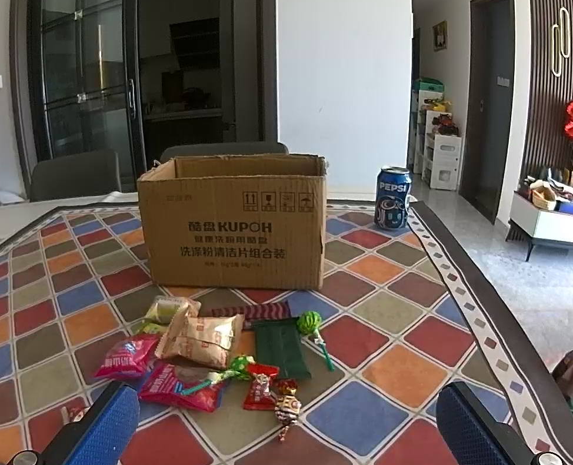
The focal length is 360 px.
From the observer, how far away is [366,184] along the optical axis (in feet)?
5.434

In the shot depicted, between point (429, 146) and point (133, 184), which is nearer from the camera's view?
point (133, 184)

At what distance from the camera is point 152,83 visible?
3.565 metres

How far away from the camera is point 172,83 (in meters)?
3.562

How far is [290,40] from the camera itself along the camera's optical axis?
142.6 centimetres

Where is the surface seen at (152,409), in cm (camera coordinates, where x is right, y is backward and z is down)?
(-12.0, -27.8, 15.4)

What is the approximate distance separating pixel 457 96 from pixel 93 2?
340.1cm

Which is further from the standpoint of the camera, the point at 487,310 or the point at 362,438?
the point at 487,310

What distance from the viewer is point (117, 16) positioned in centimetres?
151.1

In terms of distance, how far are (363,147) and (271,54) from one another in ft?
1.932

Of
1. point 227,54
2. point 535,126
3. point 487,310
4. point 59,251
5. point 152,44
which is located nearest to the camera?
point 487,310

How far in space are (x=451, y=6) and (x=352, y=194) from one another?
375.4 centimetres

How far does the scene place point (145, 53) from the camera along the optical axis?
3.356 meters

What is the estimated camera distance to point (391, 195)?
62.2cm

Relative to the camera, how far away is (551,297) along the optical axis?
1.674 metres

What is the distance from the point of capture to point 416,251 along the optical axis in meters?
0.566

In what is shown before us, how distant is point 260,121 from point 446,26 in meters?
3.236

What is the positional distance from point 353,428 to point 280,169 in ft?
1.246

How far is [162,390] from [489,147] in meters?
3.489

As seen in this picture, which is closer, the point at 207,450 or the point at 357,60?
the point at 207,450

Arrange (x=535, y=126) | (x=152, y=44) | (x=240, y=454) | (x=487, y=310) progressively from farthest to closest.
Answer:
1. (x=152, y=44)
2. (x=535, y=126)
3. (x=487, y=310)
4. (x=240, y=454)

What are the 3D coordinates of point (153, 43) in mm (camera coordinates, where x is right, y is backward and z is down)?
(-1389, -3297, -2047)

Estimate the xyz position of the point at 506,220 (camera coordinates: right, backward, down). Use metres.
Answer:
(1.723, -2.488, -0.138)
